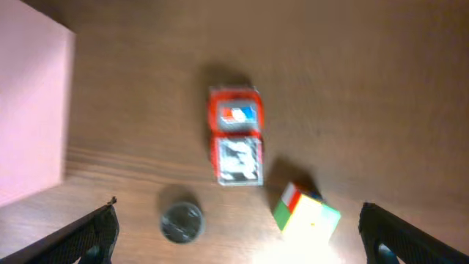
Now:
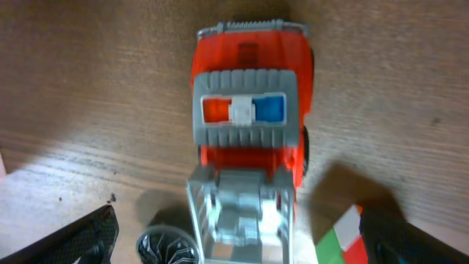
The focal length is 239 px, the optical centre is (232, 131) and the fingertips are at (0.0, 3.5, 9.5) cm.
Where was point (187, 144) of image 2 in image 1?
[198, 152]
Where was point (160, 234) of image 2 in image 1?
[181, 207]
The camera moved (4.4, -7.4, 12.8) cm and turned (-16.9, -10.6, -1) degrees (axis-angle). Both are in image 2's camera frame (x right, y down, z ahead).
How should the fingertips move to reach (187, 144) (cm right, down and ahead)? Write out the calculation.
In image 1: (198, 152)
Lens distortion: small
Corrected for the turn = (198, 152) rotated by (16.9, 10.6, 1) degrees = (243, 80)
Shift in y = 80 - 144 = -64 px
Pixels from centre = 80 - 131 = -51 px
Depth = (focal length * move down - pixels from centre * move ahead) / shift = (239 * (-7.4) - (-51) * 12.8) / (-64) = (-1768.6 - (-652.8)) / (-64) = -1115.8 / (-64) = 17.4 cm
Right of the camera = (x - centre x) * depth / focal length = (187 - 232) * 17.4 / 239 = -3.3 cm
Down from the camera = (y - centre y) * depth / focal length = (144 - 131) * 17.4 / 239 = 0.9 cm
From the fingertips = (right, down, depth) - fingertips = (-3.3, 0.9, 17.4) - (0.0, 3.5, 9.5) = (-3.3, -2.6, 7.9) cm
Between the fingers? no
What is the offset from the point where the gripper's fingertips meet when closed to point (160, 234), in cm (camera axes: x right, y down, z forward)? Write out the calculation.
In image 1: (181, 207)
Lens distortion: small
Corrected for the turn = (181, 207) rotated by (16.9, 10.6, 1) degrees = (227, 133)
Shift in y = 133 - 234 = -101 px
Pixels from centre = 133 - 131 = 2 px
Depth = (focal length * move down - pixels from centre * move ahead) / shift = (239 * (-7.4) - 2 * 12.8) / (-101) = (-1768.6 - 25.6) / (-101) = -1794.2 / (-101) = 17.8 cm
Right of the camera = (x - centre x) * depth / focal length = (160 - 232) * 17.8 / 239 = -5.4 cm
Down from the camera = (y - centre y) * depth / focal length = (234 - 131) * 17.8 / 239 = 7.7 cm
From the fingertips = (right, down, depth) - fingertips = (-5.4, 7.7, 17.8) - (0.0, 3.5, 9.5) = (-5.4, 4.2, 8.3) cm
Between the fingers? no
